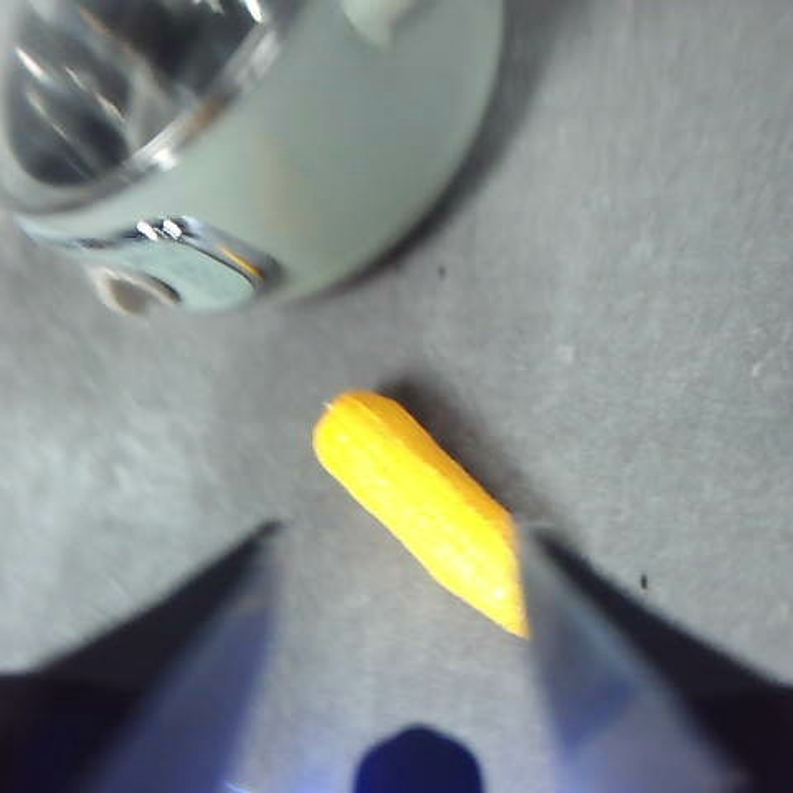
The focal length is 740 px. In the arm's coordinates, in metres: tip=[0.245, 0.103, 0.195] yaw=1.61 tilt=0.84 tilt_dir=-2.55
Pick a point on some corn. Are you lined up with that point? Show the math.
Corn: pixel (369, 441)
Spot straight below the gripper: (659, 611)
Gap right in the image: about -0.106 m
Gap up in the image: about 0.068 m
Image right, in the arm's axes = (cos(yaw), sin(yaw)) = (cos(1.61), sin(1.61)) = (-0.039, 0.999)
Image up, in the arm's axes = (-sin(yaw), cos(yaw)) = (-0.999, -0.039)
Move = gap right * image right + gap up * image up = -0.106 * (-0.039, 0.999) + 0.068 * (-0.999, -0.039) = (-0.064, -0.109) m
Goal = tip + move = (0.245, 0.103) + (-0.064, -0.109) = (0.181, -0.006) m
Length of the move = sqrt((-0.064)^2 + (-0.109)^2) = 0.126 m
Lined up (within 0.02 m)? 0.126 >= 0.02, so no
